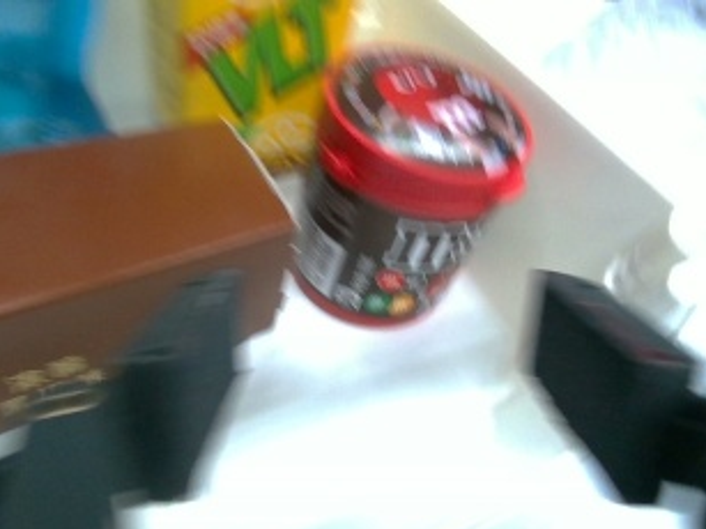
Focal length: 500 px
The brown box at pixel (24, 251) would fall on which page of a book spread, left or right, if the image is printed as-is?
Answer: Left
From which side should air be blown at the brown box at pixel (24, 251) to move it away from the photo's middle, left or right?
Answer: Right
